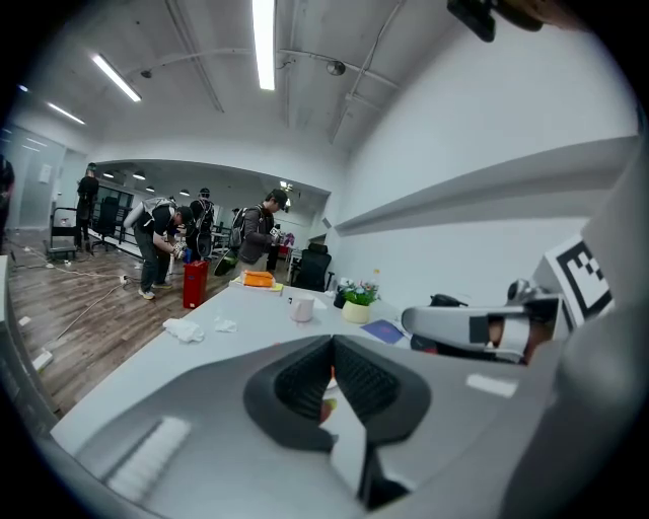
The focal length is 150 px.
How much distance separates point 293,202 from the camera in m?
4.532

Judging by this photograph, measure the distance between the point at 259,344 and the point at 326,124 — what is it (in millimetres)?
3149

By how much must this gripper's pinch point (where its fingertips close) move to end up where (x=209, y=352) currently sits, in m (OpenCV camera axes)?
(-0.257, 0.145, 0.139)

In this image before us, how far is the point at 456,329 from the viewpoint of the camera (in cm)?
8.5

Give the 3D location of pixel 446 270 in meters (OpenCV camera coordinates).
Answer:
(0.598, 0.054, 0.647)

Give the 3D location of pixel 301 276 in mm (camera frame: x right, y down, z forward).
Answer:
(-371, 253, 2255)

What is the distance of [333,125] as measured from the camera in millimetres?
2133

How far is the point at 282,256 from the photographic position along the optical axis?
4.374 metres

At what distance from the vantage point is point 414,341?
41.4 cm

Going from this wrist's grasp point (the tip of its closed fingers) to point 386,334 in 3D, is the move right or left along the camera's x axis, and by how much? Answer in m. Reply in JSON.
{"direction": "right", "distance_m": 0.228}

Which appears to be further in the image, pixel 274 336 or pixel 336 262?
pixel 336 262

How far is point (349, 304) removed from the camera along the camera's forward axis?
0.610m

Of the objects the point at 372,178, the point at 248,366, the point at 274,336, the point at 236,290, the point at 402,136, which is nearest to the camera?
the point at 248,366

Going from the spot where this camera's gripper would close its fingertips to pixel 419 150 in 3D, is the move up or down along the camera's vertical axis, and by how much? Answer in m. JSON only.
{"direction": "up", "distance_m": 0.762}

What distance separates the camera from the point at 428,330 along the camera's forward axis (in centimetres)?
10.3

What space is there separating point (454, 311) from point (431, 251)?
0.846 m

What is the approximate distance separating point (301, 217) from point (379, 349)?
15.872 feet

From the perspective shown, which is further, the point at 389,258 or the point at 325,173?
the point at 325,173

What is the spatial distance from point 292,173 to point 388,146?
5.544 ft

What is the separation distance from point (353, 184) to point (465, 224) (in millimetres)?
1718

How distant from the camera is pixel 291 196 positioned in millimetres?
4475

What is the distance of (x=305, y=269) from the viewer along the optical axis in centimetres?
227.3

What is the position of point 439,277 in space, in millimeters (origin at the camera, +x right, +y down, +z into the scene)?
(582, 92, 680)

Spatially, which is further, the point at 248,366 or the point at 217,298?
the point at 217,298

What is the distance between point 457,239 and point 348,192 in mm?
1859

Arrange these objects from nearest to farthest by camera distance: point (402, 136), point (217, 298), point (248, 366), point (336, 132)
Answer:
point (248, 366), point (217, 298), point (402, 136), point (336, 132)

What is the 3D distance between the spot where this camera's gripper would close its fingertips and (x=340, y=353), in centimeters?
1.8
